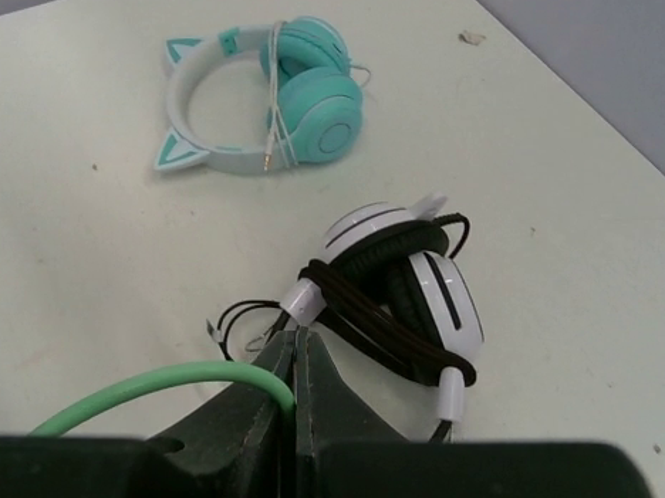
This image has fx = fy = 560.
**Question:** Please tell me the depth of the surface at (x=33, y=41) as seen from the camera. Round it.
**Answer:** About 23 inches.

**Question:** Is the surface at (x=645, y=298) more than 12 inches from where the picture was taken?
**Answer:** Yes.

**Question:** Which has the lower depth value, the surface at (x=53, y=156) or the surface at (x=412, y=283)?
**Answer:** The surface at (x=412, y=283).

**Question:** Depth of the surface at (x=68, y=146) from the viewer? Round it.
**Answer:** About 21 inches.

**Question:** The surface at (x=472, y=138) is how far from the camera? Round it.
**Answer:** About 23 inches.

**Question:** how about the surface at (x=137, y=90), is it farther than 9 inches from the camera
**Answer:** Yes.

